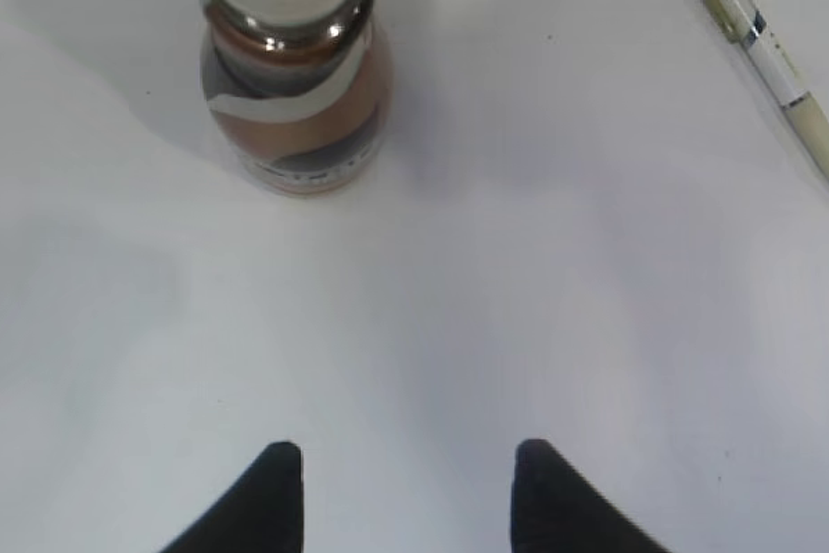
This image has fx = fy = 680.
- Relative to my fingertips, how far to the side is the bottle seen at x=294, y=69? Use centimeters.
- From here, 2.6cm left.
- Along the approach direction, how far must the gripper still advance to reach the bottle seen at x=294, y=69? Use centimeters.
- The bottle seen at x=294, y=69: 6.2cm.
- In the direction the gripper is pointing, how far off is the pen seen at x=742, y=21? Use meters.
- Looks like 0.221m.
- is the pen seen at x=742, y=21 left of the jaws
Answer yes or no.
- No.
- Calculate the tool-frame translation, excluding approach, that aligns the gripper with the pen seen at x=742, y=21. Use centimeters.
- Move 14.6cm right and 8.2cm up.
